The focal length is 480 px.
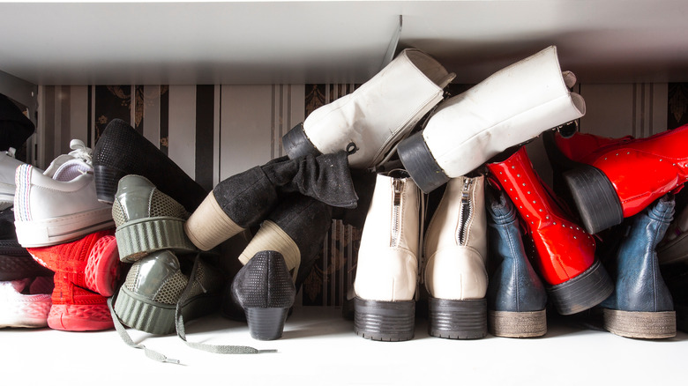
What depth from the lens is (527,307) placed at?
0.81 m

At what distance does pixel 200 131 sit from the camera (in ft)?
3.93

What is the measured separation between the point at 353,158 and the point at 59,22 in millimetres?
551

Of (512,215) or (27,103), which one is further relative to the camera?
(27,103)

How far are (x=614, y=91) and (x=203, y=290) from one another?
104 cm

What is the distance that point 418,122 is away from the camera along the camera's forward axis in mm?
935

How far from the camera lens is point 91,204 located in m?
0.94

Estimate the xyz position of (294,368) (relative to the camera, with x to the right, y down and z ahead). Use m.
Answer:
(-0.07, 0.25, 0.67)

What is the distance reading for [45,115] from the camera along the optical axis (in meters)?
1.21

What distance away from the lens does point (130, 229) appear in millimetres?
827

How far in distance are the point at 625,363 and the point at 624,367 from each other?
21 millimetres

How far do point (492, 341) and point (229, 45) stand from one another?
0.71 meters

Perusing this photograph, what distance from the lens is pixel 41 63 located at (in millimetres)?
1031

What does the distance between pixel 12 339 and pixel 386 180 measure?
2.29ft

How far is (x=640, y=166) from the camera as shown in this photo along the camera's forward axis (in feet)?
2.71

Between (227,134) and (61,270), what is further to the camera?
(227,134)

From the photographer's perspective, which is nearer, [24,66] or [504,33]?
[504,33]

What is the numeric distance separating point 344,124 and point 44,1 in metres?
0.50

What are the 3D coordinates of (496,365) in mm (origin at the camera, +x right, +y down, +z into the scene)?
(218, 248, 687)

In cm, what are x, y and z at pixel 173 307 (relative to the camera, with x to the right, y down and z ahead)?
(-30, 20, 85)

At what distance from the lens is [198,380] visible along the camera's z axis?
25.2 inches
